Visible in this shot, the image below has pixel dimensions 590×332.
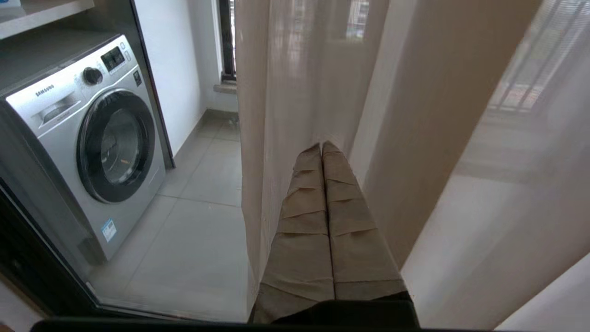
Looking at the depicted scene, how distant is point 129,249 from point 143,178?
316 mm

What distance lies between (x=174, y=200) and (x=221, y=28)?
1057 mm

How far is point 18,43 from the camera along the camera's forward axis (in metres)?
0.958

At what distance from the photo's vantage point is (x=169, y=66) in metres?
1.498

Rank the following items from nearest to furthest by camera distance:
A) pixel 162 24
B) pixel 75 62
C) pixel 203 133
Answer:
pixel 75 62 < pixel 162 24 < pixel 203 133

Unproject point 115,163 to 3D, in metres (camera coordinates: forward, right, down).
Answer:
(1.155, -0.720, -0.033)

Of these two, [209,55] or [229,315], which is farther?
[209,55]

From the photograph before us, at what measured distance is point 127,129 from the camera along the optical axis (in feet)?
3.950

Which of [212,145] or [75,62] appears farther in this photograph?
[212,145]

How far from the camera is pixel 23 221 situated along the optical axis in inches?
29.78

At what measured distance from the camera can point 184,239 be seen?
136.6cm

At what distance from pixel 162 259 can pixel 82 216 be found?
0.380 metres

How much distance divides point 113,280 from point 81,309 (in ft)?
0.611

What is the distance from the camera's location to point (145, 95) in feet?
4.210

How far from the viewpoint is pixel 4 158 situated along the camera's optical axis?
79.1 centimetres

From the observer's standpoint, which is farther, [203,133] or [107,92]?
[203,133]

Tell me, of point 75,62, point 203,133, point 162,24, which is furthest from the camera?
point 203,133

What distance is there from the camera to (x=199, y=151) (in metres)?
1.788

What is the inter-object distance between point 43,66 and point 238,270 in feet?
3.215

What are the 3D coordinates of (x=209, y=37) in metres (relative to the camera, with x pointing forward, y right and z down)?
(1.747, -0.530, -0.791)

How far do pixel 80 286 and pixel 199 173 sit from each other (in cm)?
79.8

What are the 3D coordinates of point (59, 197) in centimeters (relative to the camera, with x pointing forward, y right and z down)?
(95.2, -77.4, 8.2)

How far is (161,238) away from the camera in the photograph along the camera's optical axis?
136.4 cm
